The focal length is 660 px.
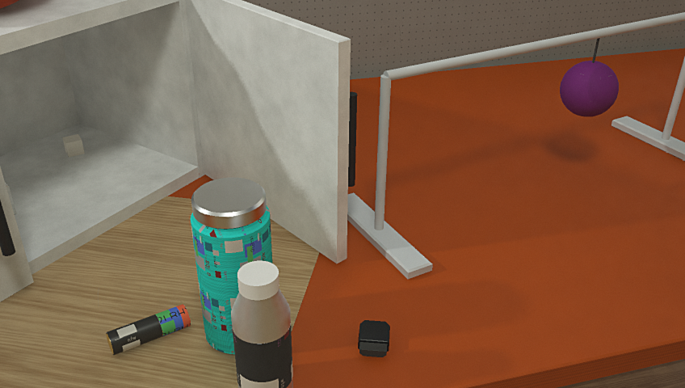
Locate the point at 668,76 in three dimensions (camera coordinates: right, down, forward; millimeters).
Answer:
(574, -207, 1171)

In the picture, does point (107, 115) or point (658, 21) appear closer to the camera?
point (658, 21)

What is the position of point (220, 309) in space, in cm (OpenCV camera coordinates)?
(-10.0, 9.6, 54.8)

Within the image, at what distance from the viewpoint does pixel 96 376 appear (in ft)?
1.827

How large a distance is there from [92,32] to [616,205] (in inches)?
26.86

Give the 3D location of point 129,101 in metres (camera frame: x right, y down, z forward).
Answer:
(-0.275, -0.119, 0.858)

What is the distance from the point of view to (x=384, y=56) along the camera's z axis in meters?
1.164

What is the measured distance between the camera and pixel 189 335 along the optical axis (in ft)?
1.966

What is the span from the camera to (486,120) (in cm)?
100.6

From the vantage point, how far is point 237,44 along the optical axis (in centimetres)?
68.7

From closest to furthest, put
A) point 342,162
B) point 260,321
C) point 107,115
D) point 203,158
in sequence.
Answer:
point 260,321 → point 342,162 → point 203,158 → point 107,115

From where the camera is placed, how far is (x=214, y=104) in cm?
76.7

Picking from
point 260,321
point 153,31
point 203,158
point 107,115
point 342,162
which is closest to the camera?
point 260,321

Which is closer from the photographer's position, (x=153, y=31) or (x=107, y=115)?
(x=153, y=31)

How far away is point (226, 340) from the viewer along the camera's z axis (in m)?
0.565

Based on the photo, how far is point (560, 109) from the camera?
41.04 inches

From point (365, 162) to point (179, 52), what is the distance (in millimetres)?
276

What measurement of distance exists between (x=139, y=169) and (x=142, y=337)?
30.7 centimetres

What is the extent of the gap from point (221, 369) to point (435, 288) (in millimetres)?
225

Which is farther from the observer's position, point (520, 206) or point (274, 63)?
point (520, 206)

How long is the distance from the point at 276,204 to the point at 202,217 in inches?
9.18

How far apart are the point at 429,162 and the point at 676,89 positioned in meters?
0.347

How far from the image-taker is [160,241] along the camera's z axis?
72.5 centimetres
